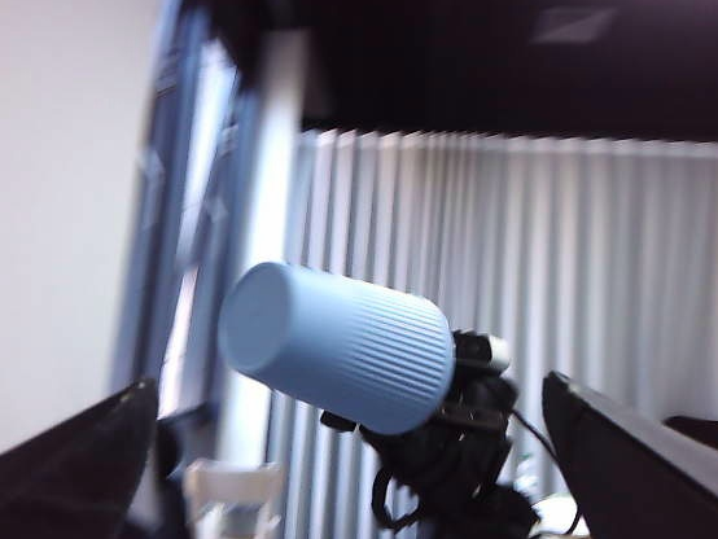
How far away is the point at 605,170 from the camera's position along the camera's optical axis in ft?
9.586

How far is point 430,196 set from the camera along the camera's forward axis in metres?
2.959

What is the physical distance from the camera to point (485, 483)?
39.9 centimetres

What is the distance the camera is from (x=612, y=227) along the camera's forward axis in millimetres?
2894

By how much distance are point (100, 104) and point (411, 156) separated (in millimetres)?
1824

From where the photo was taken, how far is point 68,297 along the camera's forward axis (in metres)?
1.296

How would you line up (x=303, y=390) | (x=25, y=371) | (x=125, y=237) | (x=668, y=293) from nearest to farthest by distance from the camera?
(x=303, y=390) → (x=25, y=371) → (x=125, y=237) → (x=668, y=293)

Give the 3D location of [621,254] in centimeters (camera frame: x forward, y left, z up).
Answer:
(288.1, -127.1, 7.2)

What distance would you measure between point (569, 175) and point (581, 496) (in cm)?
302.4

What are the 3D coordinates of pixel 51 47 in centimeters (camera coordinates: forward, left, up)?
(122.1, 63.7, 46.1)

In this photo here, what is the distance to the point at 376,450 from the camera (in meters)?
0.405

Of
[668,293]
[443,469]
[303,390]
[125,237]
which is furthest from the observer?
[668,293]

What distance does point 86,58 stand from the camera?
4.376ft

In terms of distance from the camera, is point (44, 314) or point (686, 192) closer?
point (44, 314)

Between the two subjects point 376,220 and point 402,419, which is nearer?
point 402,419

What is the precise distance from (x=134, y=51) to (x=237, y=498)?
64.63 inches

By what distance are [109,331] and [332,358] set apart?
4.377ft

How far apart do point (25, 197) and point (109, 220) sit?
298 mm

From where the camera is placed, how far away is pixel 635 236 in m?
2.887

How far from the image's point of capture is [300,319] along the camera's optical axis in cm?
28.8

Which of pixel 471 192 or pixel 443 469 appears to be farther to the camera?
pixel 471 192

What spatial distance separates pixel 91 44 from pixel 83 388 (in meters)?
0.797

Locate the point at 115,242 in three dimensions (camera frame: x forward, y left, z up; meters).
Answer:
(1.480, 0.612, 0.067)
